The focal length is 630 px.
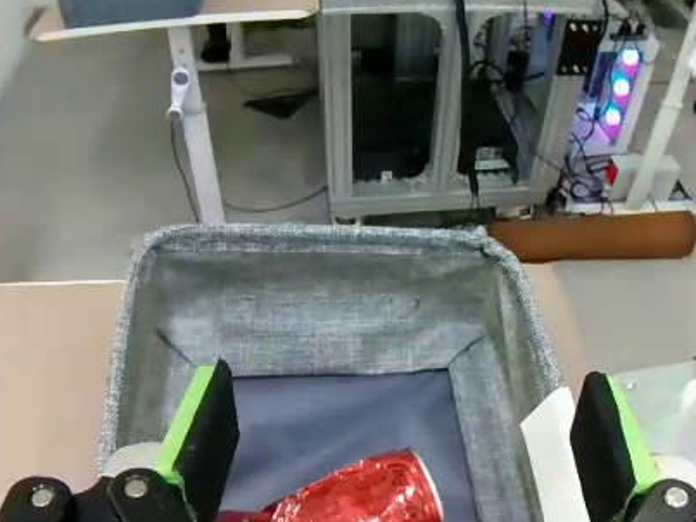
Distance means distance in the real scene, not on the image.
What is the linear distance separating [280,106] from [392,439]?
1.760 m

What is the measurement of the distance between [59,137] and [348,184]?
3.768ft

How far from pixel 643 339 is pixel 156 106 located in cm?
172.8

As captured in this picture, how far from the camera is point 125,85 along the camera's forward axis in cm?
220.0

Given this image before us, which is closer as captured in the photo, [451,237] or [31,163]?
[451,237]

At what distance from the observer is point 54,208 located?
5.751 feet

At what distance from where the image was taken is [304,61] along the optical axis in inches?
85.96

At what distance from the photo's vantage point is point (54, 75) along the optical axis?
2280mm

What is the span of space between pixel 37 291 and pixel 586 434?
0.435 meters

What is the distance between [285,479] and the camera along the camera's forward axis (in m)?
0.348

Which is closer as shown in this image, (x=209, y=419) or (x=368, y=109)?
(x=209, y=419)

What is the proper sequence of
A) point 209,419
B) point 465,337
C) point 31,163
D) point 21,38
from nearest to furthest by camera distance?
point 209,419 → point 465,337 → point 31,163 → point 21,38

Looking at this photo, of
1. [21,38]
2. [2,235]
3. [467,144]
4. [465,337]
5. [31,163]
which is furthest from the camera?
[21,38]

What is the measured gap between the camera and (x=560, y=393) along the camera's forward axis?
296mm

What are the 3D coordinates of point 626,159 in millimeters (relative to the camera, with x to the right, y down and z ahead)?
(759, -271, 1582)

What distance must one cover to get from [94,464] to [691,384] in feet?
1.619

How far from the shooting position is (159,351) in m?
0.360

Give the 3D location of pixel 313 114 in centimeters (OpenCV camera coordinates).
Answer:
(-11.2, -46.6, 196.8)

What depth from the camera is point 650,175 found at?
1.536 m

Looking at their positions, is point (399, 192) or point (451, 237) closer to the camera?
point (451, 237)

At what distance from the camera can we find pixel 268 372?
0.389m

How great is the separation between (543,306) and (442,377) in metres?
0.107

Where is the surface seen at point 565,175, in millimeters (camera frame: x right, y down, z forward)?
(581, -226, 1595)
